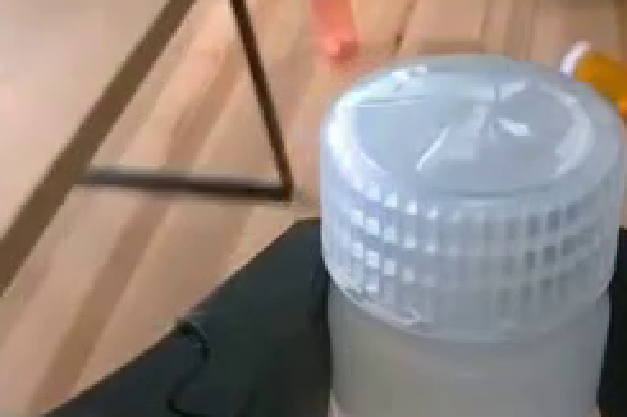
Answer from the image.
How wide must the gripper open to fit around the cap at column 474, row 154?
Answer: Around 3 centimetres.
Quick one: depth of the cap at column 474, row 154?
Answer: Around 8 centimetres.
